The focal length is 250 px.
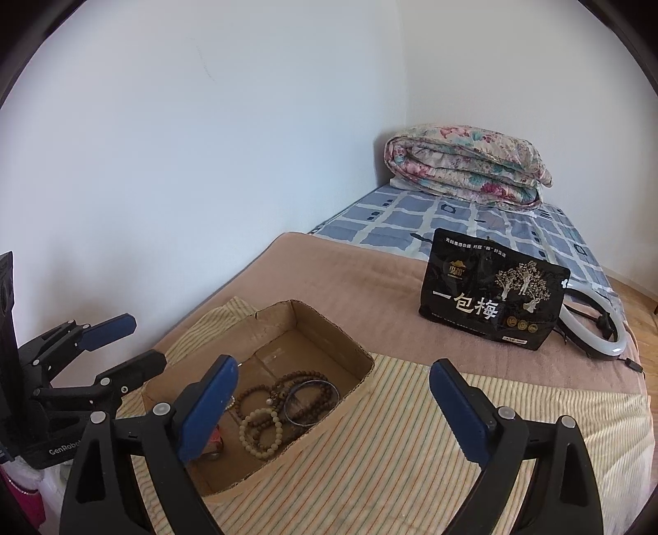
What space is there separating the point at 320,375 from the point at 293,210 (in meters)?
0.48

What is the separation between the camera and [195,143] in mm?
363

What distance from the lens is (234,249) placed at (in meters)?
0.53

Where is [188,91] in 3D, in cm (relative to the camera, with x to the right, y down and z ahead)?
(-25.6, -35.0, 29.7)

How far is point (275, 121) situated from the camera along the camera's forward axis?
0.51 metres

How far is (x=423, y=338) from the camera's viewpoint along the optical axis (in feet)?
1.23

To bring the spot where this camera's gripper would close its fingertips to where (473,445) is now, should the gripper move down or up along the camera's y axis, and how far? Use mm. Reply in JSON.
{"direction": "down", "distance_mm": 19}

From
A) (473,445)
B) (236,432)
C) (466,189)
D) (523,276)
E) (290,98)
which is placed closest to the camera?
(473,445)

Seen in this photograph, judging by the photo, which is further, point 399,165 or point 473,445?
point 399,165

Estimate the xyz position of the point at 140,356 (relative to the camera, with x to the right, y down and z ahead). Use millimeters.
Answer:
(-122, 45, 124)

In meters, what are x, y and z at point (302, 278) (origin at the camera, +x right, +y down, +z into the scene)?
(-0.058, -0.016, 0.518)

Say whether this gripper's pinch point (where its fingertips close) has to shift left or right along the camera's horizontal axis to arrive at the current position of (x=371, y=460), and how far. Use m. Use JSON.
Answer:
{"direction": "right", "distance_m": 0.044}

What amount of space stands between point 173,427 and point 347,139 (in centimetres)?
92.2

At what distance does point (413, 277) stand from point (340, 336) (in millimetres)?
254

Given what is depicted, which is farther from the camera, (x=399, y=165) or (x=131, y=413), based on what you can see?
(x=399, y=165)

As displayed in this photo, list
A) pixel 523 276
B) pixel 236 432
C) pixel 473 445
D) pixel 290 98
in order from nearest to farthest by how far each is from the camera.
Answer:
1. pixel 473 445
2. pixel 236 432
3. pixel 523 276
4. pixel 290 98

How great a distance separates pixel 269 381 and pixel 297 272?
0.871ft

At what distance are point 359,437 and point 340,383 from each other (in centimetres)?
7.9

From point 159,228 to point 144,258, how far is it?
59 mm

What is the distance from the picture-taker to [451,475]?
20.1 cm

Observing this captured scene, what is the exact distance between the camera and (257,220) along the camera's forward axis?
1.857 ft

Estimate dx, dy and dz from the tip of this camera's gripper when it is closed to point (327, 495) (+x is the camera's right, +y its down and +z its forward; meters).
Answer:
(-0.005, 0.186, 0.073)

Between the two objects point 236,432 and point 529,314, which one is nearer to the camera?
point 236,432

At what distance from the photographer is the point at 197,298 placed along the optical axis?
1.558 ft

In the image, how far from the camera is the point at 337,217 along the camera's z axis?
0.82 meters

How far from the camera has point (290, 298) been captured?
1.547ft

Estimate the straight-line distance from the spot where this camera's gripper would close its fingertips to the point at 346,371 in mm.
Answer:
216
